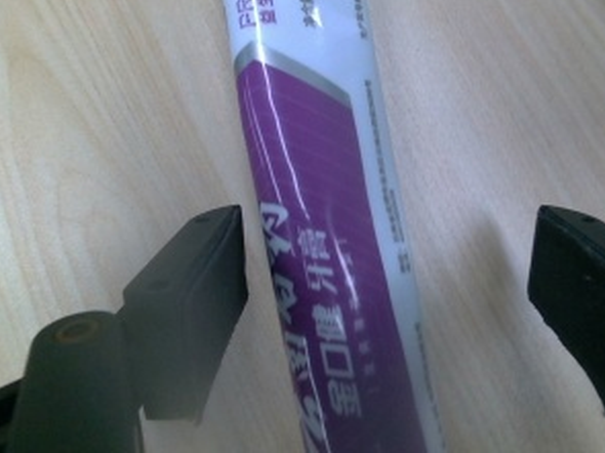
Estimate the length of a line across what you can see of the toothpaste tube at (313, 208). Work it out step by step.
Physical size ≈ 3.1 cm
Opposite edges: (263, 218), (396, 194)
Size in the image = √((396 - 263)² + (218 - 194)²) = 135 px
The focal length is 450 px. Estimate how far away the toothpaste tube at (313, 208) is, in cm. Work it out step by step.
Depth = focal length · physical size / size in the image = 450 · 3.1 / 135 = 10.3 cm
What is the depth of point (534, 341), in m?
0.119
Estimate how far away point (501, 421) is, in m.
0.117
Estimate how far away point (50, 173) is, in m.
0.122
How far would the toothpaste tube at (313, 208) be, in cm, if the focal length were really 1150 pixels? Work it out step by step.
Depth = focal length · physical size / size in the image = 1150 · 3.1 / 135 = 26.4 cm
